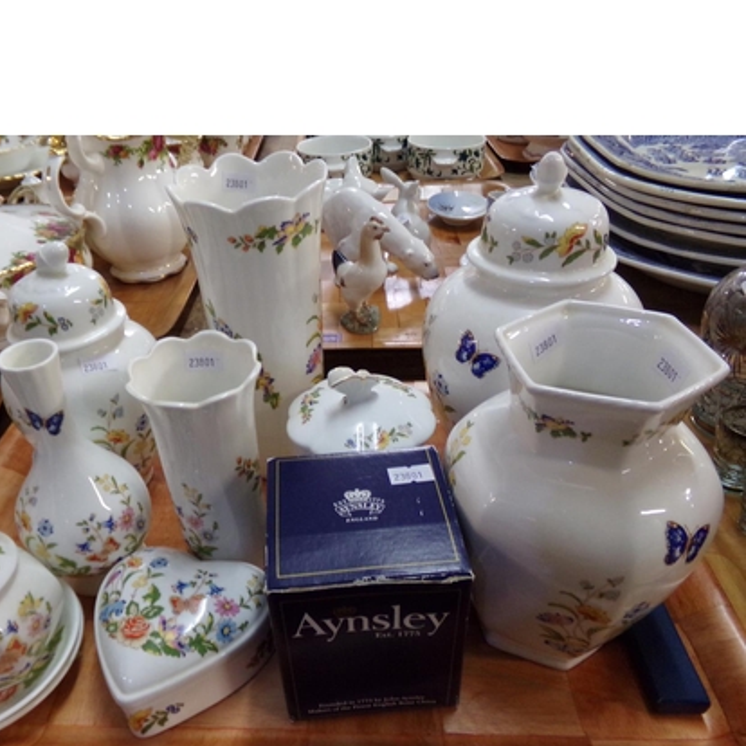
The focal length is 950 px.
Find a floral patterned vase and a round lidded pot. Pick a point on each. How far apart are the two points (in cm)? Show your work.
Floral patterned vase: at (586, 478), depth ≈ 46.0 cm
Round lidded pot: at (516, 282), depth ≈ 57.4 cm
Offset across the image ≈ 11.5 cm
Depth offset = 57.4 - 46.0 = 11.4 cm
Distance = √(offset across the image² + depth offset²) = √(11.5² + 11.4²) = 16.2 cm
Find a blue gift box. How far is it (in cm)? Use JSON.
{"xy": [364, 581], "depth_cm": 46.4}
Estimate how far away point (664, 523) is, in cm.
45.8
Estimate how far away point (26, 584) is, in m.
0.517
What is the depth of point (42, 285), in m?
0.600
